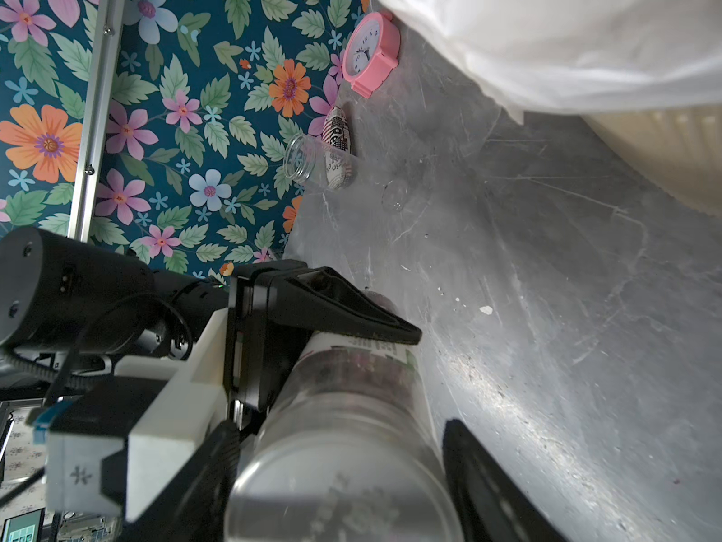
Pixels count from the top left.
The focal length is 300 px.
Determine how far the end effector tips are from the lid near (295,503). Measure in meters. Approximately 0.022 m
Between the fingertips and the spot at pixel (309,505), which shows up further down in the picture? The spot at pixel (309,505)
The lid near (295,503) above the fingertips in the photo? No
